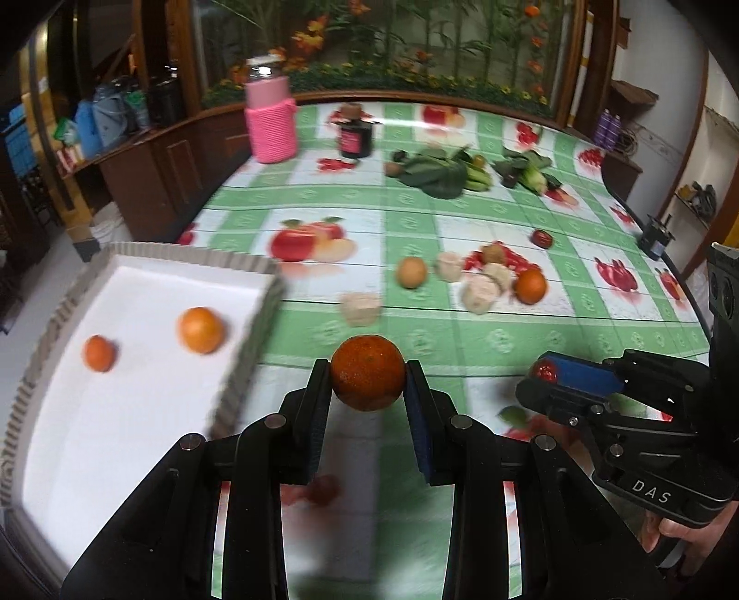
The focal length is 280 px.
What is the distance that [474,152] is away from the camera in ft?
1.562

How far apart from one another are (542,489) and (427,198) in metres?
0.345

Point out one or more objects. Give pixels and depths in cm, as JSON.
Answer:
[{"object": "pink-sleeved jar", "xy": [270, 120], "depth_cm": 35.5}, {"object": "brown fruit", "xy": [412, 273], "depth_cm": 23.0}, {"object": "dark jar", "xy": [356, 139], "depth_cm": 39.6}, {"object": "white tray", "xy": [139, 369], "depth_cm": 16.8}, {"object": "dark orange tangerine", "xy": [367, 373], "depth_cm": 10.6}, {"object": "kiwi-like fruit", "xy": [493, 253], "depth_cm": 24.9}]

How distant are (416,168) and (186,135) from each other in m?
1.256

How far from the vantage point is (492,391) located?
18.2cm

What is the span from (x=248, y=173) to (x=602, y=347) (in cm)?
52.4

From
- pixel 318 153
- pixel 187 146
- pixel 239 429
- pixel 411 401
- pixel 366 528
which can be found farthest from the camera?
pixel 187 146

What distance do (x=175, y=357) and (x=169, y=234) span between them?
7.41 inches

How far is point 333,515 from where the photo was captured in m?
0.131

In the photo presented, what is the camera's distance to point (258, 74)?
11.91 inches

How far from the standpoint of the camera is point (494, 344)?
208 mm

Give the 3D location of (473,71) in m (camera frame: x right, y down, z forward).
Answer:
(0.498, -1.071, 0.933)

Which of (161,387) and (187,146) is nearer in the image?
(161,387)

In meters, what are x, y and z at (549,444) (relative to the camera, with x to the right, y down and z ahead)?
(0.053, 0.041, 0.062)

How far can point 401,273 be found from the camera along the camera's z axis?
0.234m

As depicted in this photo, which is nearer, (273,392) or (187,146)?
(273,392)

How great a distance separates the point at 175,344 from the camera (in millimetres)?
188

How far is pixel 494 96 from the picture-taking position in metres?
0.988
